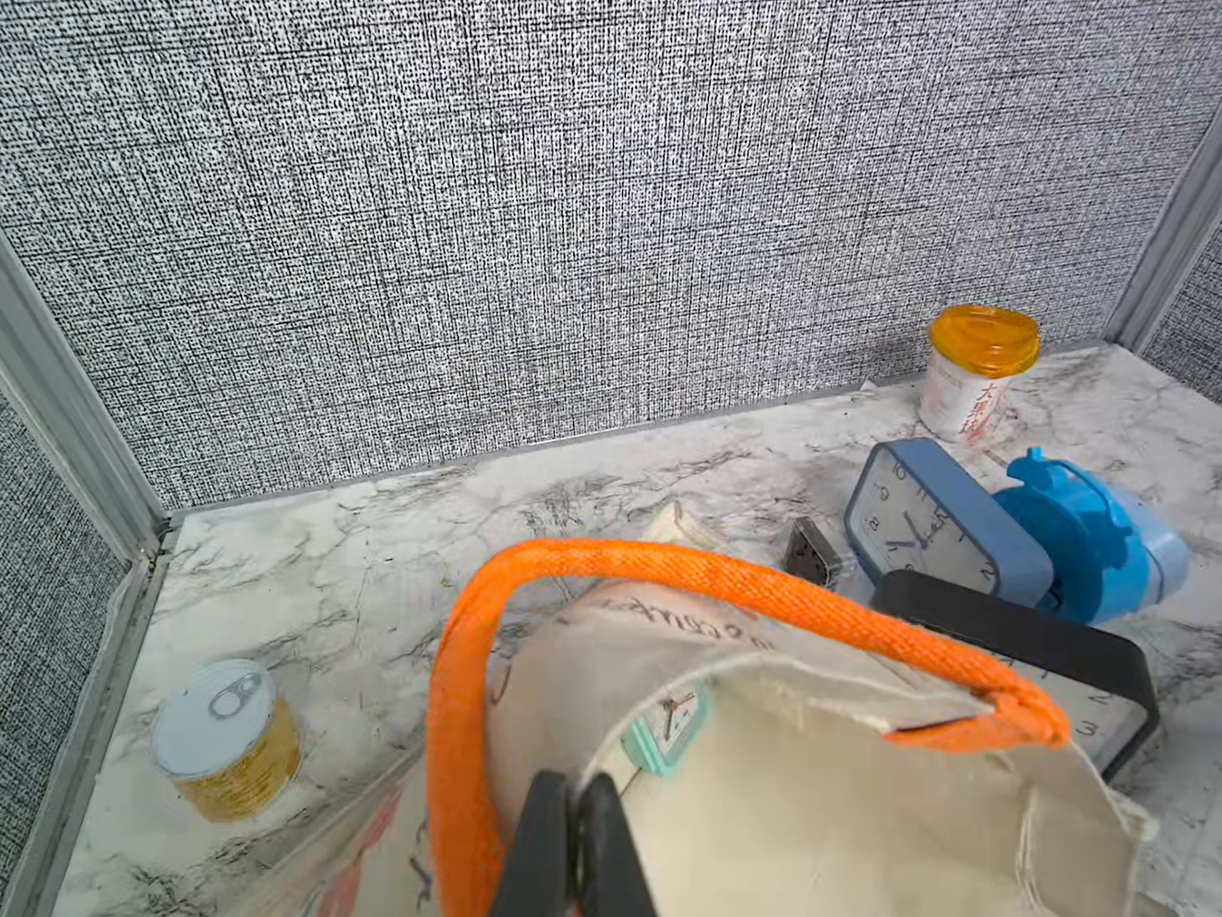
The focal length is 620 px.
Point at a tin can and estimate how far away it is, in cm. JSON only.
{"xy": [223, 730], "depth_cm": 38.0}
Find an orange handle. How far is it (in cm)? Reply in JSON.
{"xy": [759, 588], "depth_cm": 17.3}
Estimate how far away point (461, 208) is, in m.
0.542
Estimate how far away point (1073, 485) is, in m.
0.434
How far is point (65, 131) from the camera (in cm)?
44.6
